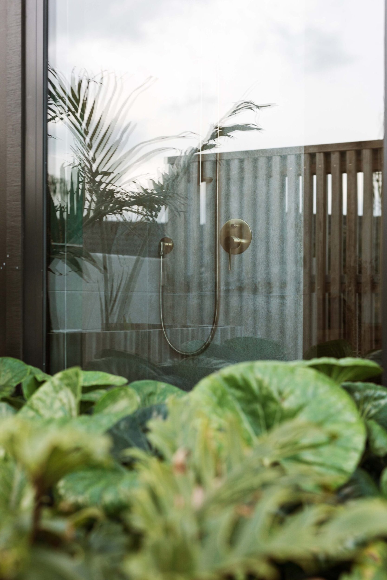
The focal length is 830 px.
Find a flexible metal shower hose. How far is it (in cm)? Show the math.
Position in the image: (217, 289)
Edge pixels: (186, 355), (217, 153)
Apparent span = sqrt((217 - 186)**2 + (355 - 153)**2) = 204 px
Real span ~ 80.7 cm
Depth = focal length * real span / apparent span = 830 * 80.7 / 204 = 328.3 cm
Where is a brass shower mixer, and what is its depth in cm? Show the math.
Position in the image: (235, 237)
Edge pixels: (228, 269), (239, 219)
Apparent span = sqrt((239 - 228)**2 + (269 - 219)**2) = 51 px
Real span ~ 19.8 cm
Depth = focal length * real span / apparent span = 830 * 19.8 / 51 = 322.2 cm
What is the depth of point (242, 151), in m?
3.215
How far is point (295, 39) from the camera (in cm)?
307.9
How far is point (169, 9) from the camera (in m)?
3.301
